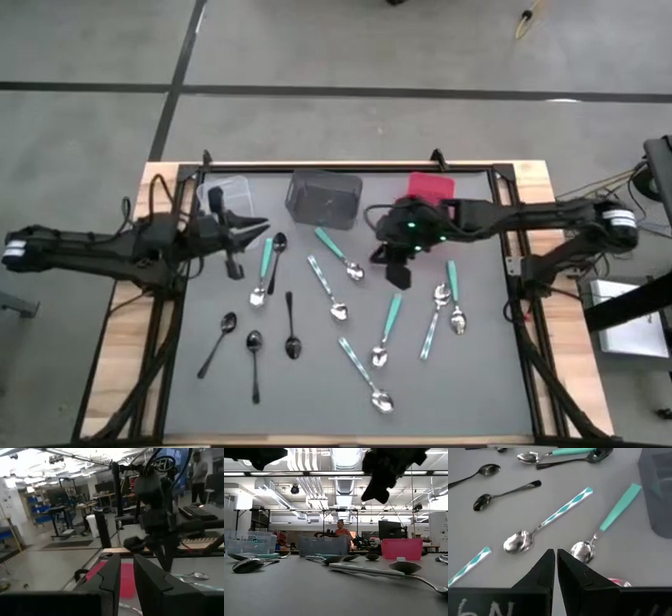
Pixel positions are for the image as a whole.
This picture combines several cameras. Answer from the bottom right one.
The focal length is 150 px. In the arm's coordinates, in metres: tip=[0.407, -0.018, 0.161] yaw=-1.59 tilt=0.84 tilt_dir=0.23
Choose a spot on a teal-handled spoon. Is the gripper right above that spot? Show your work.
Teal-handled spoon: pixel (549, 518)
Spot straight below the gripper: (576, 583)
Offset right in the image ≈ -0.039 m
Offset up in the image ≈ 0.117 m
Image right, in the arm's axes = (cos(yaw), sin(yaw)) = (cos(-1.59), sin(-1.59)) = (-0.019, -1.000)
Image up, in the arm's axes = (-sin(yaw), cos(yaw)) = (1.000, -0.019)
Move = offset right × image right + offset up × image up = -0.039 × (-0.019, -1.000) + 0.117 × (1.000, -0.019) = (0.118, 0.037) m
Target = tip + move = (0.407, -0.018) + (0.118, 0.037) = (0.525, 0.019) m
Distance to move = √(0.118² + 0.037²) = 0.124 m
Lined up (within 0.02 m)? 0.124 ≥ 0.02, so no
